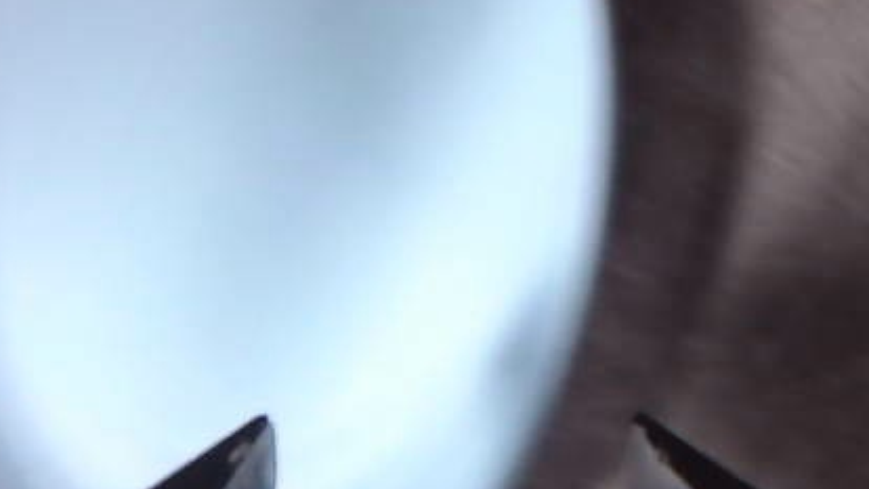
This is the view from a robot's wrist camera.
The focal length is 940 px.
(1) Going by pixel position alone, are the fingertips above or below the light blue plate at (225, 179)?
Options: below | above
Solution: below
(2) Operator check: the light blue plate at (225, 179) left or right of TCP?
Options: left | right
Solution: left
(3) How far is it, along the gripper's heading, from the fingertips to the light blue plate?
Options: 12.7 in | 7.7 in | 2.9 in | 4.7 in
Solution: 2.9 in
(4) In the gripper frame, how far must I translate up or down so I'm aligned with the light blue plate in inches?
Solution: Up: 0.7 in.
